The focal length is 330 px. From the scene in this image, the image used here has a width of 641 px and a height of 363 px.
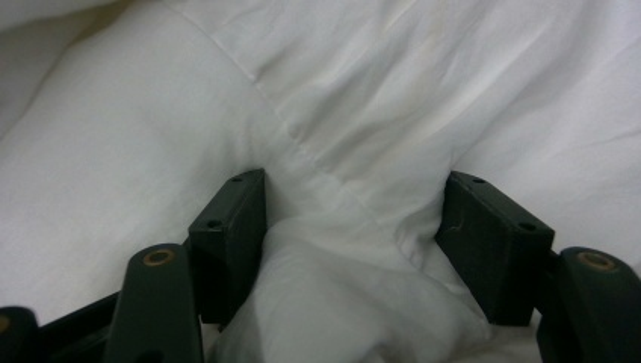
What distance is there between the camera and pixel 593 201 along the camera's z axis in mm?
96

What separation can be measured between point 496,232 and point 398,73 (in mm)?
63

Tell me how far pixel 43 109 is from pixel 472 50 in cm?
16.0

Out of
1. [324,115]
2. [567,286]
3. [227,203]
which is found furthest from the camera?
[324,115]

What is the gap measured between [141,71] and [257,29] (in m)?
0.048

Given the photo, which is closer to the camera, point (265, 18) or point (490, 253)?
point (490, 253)

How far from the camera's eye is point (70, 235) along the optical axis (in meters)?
0.109

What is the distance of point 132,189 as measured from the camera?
0.376 ft

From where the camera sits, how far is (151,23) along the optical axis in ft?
0.448

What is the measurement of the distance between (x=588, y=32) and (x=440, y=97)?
5.5 centimetres

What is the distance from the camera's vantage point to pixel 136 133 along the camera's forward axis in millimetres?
121

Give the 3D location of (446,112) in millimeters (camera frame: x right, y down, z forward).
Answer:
(42, -23, 108)

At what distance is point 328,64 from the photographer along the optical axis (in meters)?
0.120

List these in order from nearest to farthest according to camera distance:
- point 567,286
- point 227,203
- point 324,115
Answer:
point 567,286 → point 227,203 → point 324,115

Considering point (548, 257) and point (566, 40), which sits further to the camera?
point (566, 40)

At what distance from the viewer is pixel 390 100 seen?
0.364 ft

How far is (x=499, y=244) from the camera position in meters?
0.073

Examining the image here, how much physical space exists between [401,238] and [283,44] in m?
0.082

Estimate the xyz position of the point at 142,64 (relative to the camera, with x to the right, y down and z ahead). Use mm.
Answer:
(-69, -46, 128)

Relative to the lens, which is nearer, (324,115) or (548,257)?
(548,257)

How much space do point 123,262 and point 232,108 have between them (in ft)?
0.209

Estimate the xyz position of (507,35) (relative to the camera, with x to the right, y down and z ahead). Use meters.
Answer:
(0.062, -0.048, 0.107)

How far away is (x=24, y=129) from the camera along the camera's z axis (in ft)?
0.411
